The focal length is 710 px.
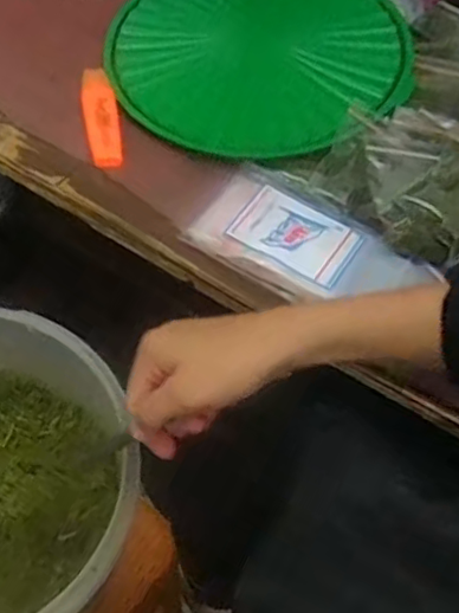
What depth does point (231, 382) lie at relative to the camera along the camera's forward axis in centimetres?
39.5

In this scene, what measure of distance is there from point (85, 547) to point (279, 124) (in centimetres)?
34.7

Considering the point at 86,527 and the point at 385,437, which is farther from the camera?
the point at 385,437

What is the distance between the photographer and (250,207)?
52.7 cm

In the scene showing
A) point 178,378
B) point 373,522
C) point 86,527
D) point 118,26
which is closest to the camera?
point 178,378

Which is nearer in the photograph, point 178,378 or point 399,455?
point 178,378

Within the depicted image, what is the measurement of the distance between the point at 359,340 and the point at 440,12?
44.6 centimetres

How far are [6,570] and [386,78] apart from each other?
470mm

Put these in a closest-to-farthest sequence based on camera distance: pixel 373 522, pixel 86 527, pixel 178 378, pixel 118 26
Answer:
pixel 178 378 → pixel 86 527 → pixel 373 522 → pixel 118 26

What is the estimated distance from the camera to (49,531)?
47.4 cm

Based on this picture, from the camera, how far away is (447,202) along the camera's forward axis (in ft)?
1.75

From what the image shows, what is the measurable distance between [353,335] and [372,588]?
211 mm

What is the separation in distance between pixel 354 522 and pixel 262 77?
1.162 feet

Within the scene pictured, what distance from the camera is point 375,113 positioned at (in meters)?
0.58

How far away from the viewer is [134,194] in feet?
1.75

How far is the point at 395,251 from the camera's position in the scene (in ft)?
1.72

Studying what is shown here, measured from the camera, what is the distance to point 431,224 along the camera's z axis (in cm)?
52.7

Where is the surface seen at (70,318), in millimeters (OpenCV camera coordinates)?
(-308, 25, 1345)

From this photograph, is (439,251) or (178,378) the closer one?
(178,378)

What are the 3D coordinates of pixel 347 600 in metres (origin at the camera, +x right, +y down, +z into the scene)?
(0.082, 0.209, 0.508)

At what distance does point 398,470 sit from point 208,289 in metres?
0.19

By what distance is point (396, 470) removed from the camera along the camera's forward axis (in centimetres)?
52.5

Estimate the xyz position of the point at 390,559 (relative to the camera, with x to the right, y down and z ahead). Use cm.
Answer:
(11.2, 17.8, 50.8)
